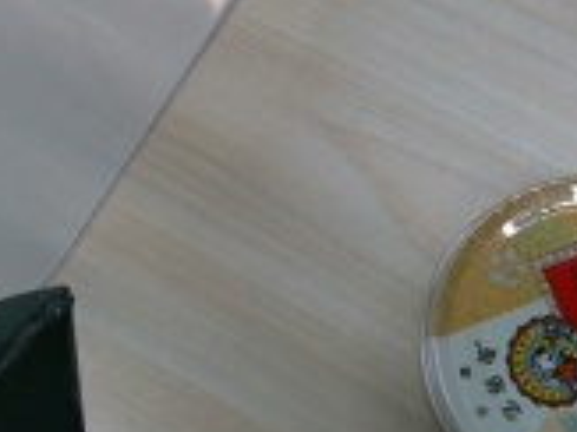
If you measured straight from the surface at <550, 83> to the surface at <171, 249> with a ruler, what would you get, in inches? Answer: I get 4.1 inches.
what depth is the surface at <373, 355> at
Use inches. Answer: Somewhere near 6.9 inches.
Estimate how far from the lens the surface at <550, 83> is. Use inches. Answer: I'd estimate 7.6 inches.
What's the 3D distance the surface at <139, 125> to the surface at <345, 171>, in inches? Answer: Around 2.0 inches.
